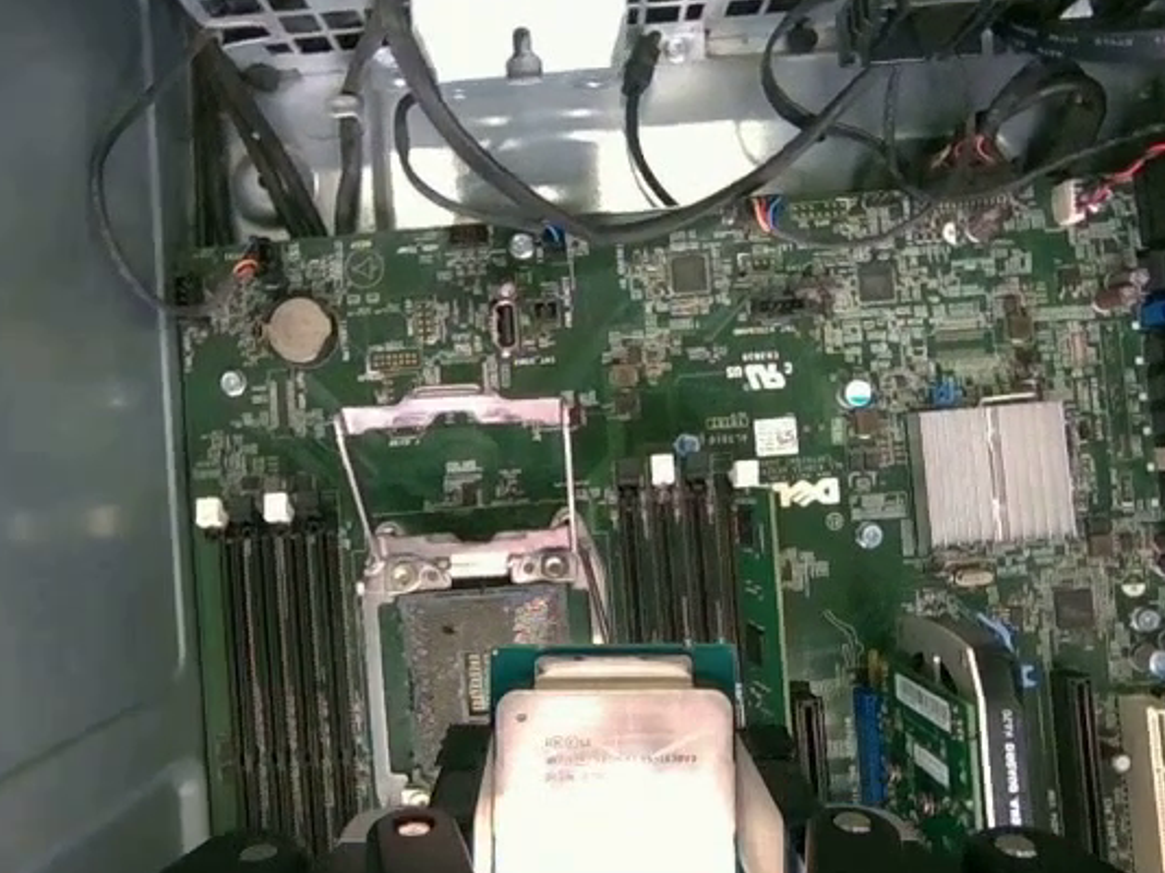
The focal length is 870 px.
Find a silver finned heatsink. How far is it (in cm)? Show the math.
Position in the image: (993, 476)
Endpoints: (914, 482), (1070, 468)
Apparent size = √((1070 − 914)² + (482 − 468)²) = 157 px
Physical size ≈ 4.6 cm
Distance = focal length × physical size / apparent size = 870 × 4.6 / 157 = 25.5 cm
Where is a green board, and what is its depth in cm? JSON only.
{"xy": [716, 345], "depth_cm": 27.1}
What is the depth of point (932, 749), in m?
0.216
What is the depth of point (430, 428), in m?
0.271
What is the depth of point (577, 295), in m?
0.273
